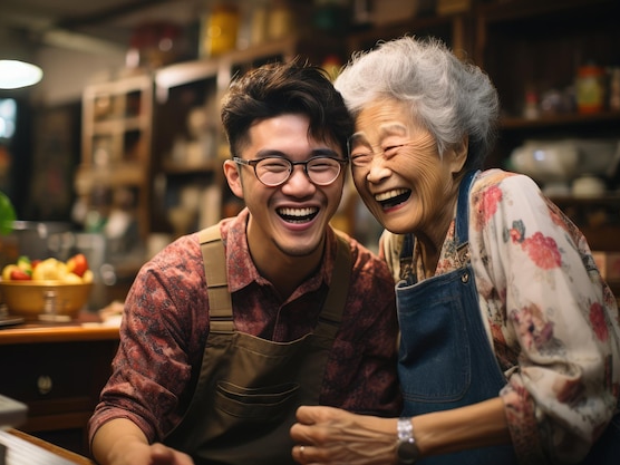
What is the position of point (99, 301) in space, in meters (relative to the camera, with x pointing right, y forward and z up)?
(-0.94, 3.09, -0.31)

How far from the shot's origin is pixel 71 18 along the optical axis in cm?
617

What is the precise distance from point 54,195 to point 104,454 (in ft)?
19.4

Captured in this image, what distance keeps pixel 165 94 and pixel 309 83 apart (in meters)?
4.15

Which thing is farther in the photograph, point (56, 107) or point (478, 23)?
point (56, 107)

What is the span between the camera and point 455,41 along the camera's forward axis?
3.56 meters

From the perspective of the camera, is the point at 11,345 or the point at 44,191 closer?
the point at 11,345

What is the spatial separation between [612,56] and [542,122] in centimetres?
50

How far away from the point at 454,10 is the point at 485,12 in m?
0.18

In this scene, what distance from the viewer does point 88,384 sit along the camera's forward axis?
2122 mm

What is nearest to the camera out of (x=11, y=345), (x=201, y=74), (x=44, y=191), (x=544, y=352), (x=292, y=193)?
(x=544, y=352)

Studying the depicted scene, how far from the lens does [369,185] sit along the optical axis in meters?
1.68

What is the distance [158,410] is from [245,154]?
646mm

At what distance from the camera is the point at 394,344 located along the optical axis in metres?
1.86

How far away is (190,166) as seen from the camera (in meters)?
5.36

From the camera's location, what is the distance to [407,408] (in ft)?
5.37

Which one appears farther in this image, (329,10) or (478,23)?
(329,10)

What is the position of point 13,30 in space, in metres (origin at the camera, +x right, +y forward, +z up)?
(-2.71, 6.36, 1.85)

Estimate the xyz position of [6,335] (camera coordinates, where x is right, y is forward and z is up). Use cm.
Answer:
(-84, 193, -28)

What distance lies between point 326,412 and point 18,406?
1.80 ft

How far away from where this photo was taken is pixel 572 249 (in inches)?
52.7

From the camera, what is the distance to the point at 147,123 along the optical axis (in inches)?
223

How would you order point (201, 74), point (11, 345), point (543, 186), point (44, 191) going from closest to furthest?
point (11, 345) → point (543, 186) → point (201, 74) → point (44, 191)
